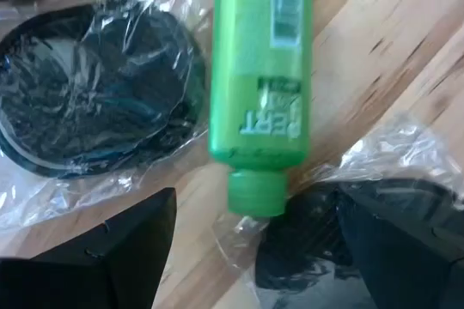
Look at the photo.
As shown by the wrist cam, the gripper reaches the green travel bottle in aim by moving up.
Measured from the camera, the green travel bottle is 9.4 cm away.
